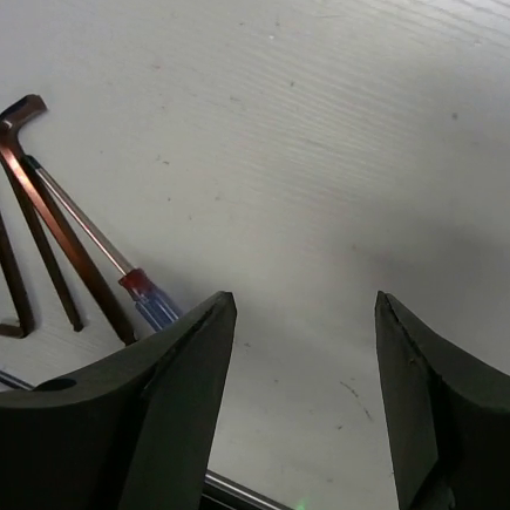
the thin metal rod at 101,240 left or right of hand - Left.
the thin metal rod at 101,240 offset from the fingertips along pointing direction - 115 mm.
